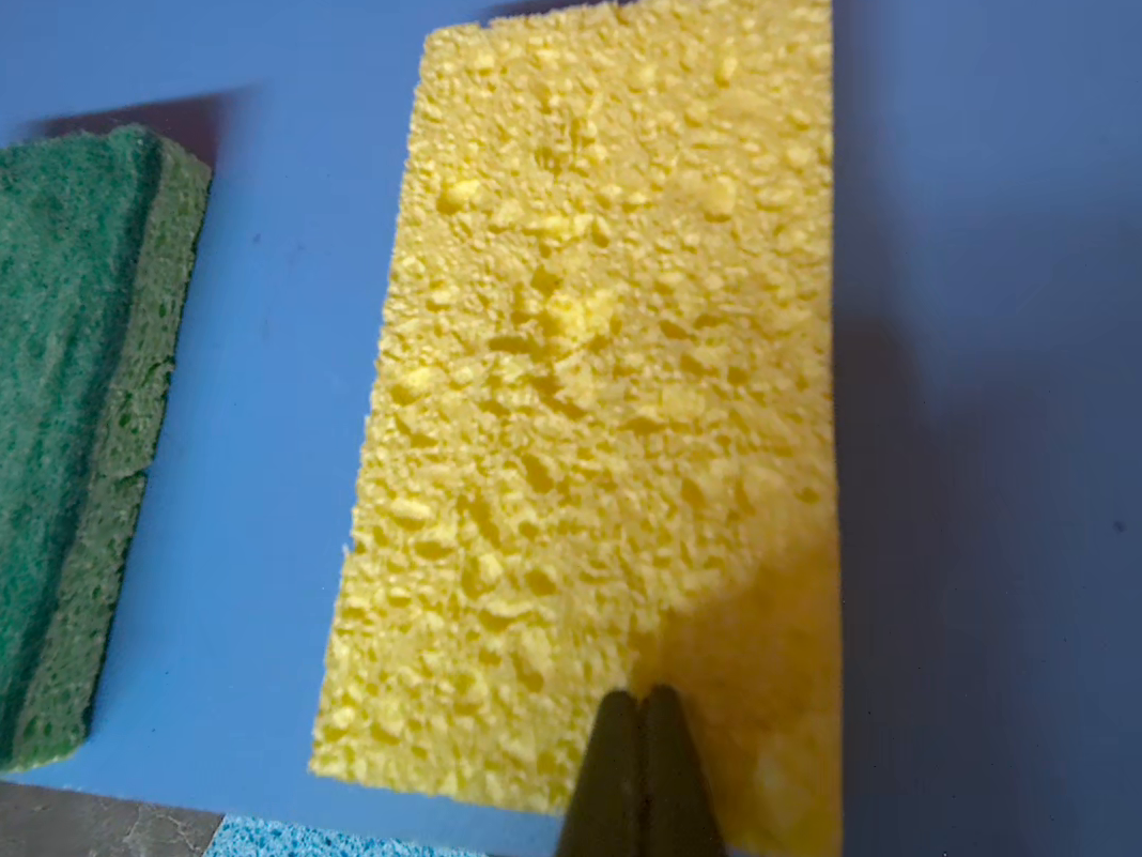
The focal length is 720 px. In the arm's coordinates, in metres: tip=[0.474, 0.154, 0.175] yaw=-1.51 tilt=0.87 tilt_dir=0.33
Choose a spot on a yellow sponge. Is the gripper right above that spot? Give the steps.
Yellow sponge: pixel (600, 490)
Spot straight below the gripper: (650, 719)
Gap right in the image ≈ -0.002 m
Gap up in the image ≈ 0.030 m
Image right, in the arm's axes = (cos(yaw), sin(yaw)) = (cos(-1.51), sin(-1.51)) = (0.061, -0.998)
Image up, in the arm's axes = (-sin(yaw), cos(yaw)) = (0.998, 0.061)
Move = gap right × image right + gap up × image up = -0.002 × (0.061, -0.998) + 0.030 × (0.998, 0.061) = (0.030, 0.004) m
New position = tip + move = (0.474, 0.154) + (0.030, 0.004) = (0.504, 0.158) m
Distance to move = √(0.030² + 0.004²) = 0.030 m
Lined up (within 0.02 m)? 0.030 ≥ 0.02, so no
